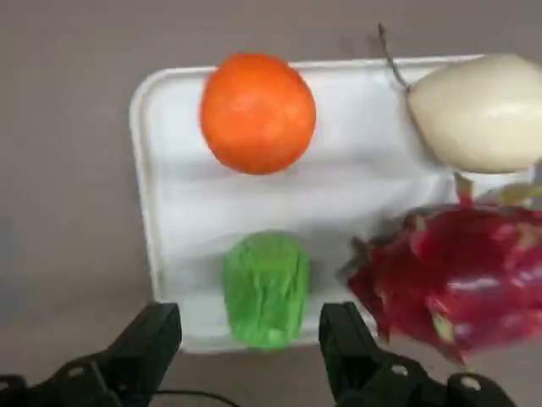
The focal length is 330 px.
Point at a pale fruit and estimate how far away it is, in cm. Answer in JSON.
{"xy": [487, 111], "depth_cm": 19.8}
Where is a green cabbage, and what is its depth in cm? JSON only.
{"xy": [267, 289], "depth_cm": 20.6}
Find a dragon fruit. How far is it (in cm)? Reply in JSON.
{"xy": [457, 281], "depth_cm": 19.3}
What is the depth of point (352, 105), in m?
0.251
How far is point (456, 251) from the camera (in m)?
0.200
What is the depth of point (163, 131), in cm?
24.3
